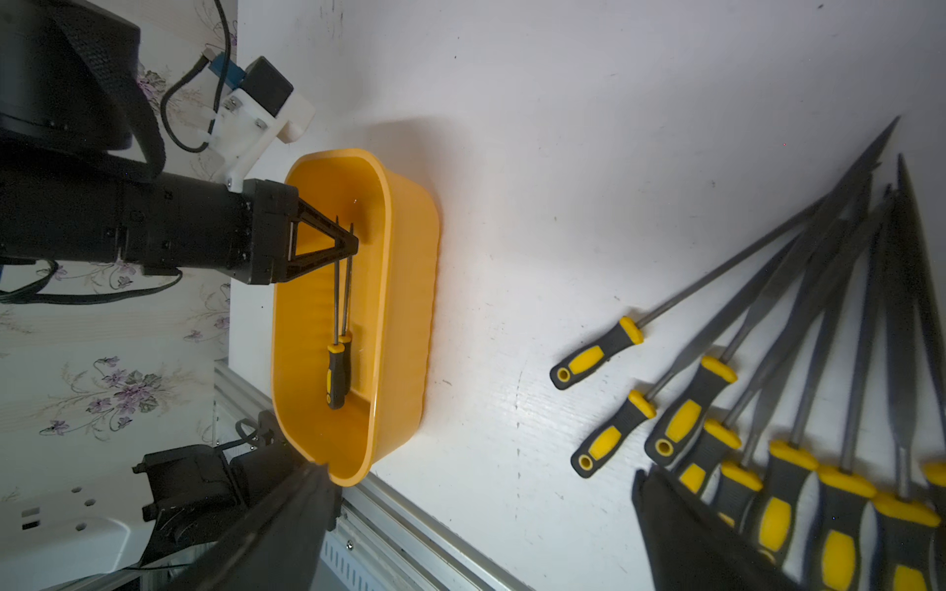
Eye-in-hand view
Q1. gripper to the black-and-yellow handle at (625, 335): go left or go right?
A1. right

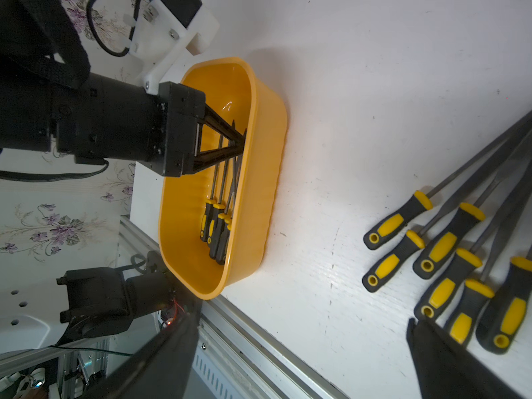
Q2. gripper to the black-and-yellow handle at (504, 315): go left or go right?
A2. right

